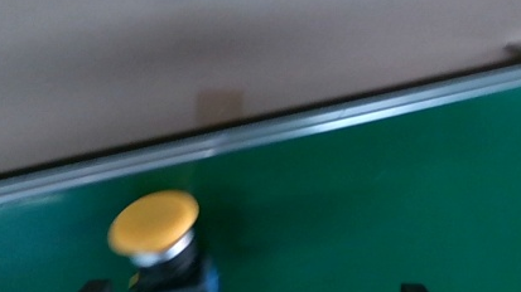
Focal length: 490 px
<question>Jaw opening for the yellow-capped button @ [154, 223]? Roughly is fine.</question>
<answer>2 in</answer>
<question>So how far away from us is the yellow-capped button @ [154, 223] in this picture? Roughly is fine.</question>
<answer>9 in</answer>
